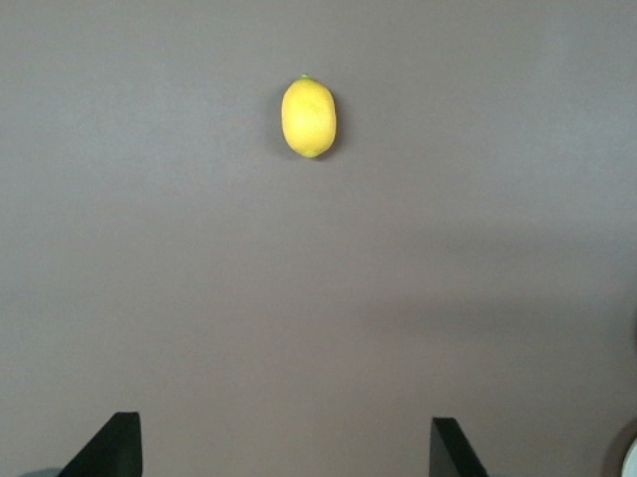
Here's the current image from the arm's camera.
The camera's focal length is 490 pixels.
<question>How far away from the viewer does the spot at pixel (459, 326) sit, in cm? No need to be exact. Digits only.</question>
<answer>62</answer>
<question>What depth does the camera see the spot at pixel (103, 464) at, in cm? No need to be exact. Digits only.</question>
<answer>12</answer>
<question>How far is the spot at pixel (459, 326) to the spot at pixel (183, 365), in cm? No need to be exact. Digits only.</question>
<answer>36</answer>
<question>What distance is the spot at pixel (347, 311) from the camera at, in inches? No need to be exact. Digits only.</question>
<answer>24</answer>
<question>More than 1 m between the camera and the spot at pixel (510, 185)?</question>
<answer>no</answer>
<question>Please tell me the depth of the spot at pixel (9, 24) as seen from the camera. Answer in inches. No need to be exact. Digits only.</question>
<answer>23</answer>
